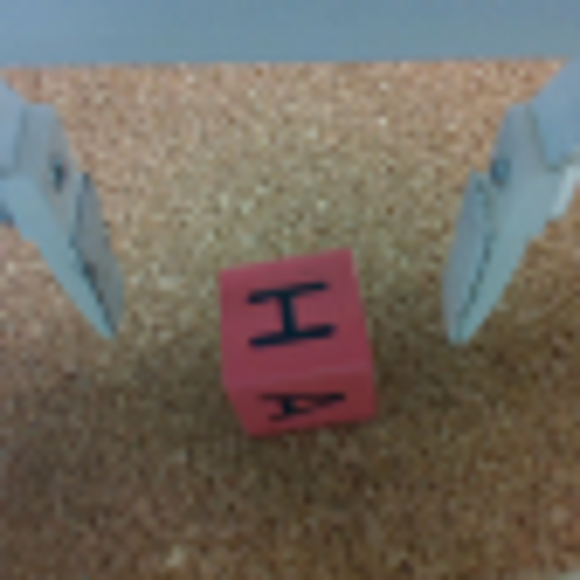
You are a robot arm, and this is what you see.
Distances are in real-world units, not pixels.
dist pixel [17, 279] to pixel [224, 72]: 10 centimeters.
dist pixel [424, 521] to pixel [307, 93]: 15 centimeters.
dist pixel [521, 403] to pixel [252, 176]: 11 centimeters.
